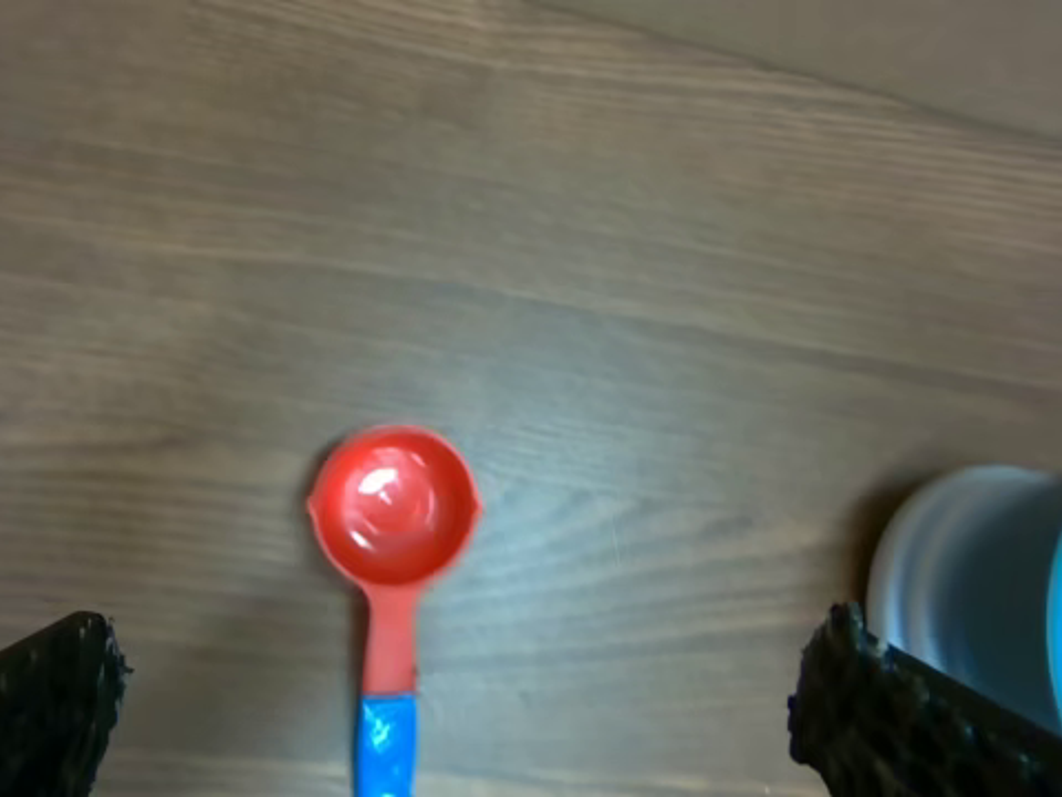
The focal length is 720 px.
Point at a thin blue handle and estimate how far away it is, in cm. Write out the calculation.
Position in the image: (388, 711)
Edge pixels: (357, 746), (414, 746)
Size in pixels = 414 - 357 = 57 px
True size ≈ 2.2 cm
Depth = focal length · true size / size in pixels = 720 · 2.2 / 57 = 27.8 cm
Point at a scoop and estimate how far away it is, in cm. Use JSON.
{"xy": [392, 505], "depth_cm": 29.5}
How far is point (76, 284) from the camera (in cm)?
30.5
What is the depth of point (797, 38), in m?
0.375
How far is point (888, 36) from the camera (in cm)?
36.8
